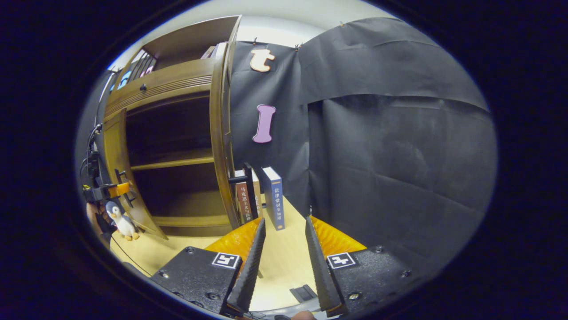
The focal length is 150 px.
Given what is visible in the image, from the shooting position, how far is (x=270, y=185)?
0.51 m

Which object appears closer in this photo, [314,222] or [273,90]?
[314,222]

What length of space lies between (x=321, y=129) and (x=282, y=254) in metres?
0.90

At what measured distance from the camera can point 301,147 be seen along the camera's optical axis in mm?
1246

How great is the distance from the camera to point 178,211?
0.49 meters

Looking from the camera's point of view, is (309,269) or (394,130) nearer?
(309,269)

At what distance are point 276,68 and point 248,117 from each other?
0.57 metres

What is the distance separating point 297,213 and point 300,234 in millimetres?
169

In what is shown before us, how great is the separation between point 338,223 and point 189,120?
1.11 metres

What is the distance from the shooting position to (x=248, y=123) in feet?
3.34

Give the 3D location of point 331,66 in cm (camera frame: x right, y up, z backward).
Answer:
(28.7, 68.0, -65.1)

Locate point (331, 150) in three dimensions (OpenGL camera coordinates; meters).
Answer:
(0.283, 0.086, -0.823)

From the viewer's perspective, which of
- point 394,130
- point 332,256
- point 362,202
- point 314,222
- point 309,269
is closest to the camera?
point 332,256

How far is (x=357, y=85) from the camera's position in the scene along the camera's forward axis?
0.54 metres

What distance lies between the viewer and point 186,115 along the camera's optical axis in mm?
538

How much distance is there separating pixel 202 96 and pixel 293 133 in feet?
3.03

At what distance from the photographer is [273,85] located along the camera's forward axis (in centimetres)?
100.4

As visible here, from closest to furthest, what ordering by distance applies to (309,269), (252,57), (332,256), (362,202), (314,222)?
(332,256)
(314,222)
(309,269)
(362,202)
(252,57)

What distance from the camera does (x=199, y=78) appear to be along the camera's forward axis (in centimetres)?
28.8

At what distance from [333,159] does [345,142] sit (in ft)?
0.49

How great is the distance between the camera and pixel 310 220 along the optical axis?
13.3 centimetres

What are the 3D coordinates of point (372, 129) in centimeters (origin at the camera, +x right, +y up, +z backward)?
(40.7, 17.9, -54.8)

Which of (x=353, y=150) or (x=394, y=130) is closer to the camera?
(x=394, y=130)
